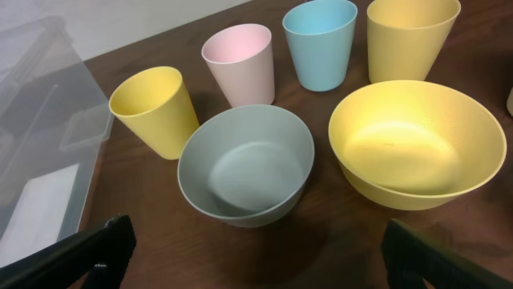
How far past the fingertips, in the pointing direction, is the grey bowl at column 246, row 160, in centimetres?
17.1 centimetres
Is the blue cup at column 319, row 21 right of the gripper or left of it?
right
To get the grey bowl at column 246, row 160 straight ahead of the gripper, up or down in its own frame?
down
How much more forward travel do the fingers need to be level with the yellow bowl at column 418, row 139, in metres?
0.152 metres
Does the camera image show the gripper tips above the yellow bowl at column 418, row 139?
no
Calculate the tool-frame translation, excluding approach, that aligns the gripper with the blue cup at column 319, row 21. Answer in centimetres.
right by 7.4 centimetres and up by 7.5 centimetres
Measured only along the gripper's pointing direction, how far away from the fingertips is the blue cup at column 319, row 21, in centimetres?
26.2 centimetres
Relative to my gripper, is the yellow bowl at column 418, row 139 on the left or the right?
right
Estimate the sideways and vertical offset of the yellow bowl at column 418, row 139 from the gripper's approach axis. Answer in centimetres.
right by 15.3 centimetres and down by 2.6 centimetres
